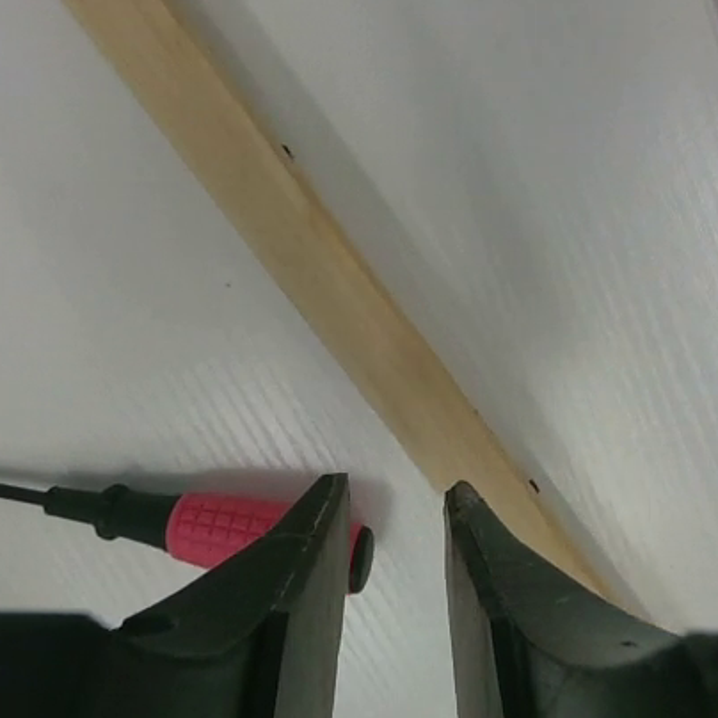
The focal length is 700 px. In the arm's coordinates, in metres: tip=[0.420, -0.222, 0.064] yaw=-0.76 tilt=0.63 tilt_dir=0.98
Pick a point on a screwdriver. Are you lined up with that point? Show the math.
Screwdriver: at (198, 528)
Where the gripper would land if lowered straight down: (411, 444)
Error right in the picture ≈ -0.057 m
Error up in the picture ≈ -0.023 m
Picture right, in the arm's axes = (cos(yaw), sin(yaw)) = (cos(-0.76), sin(-0.76)) = (0.725, -0.689)
Picture up, in the arm's axes = (-sin(yaw), cos(yaw)) = (0.689, 0.725)
Move = error right · picture right + error up · picture up = -0.057 · (0.725, -0.689) + (-0.023) · (0.689, 0.725) = (-0.057, 0.023) m
Target = tip + move = (0.420, -0.222) + (-0.057, 0.023) = (0.363, -0.199) m
Length of the move = √((-0.057)² + 0.023²) = 0.061 m
Lined up (within 0.02 m)? 0.061 ≥ 0.02, so no
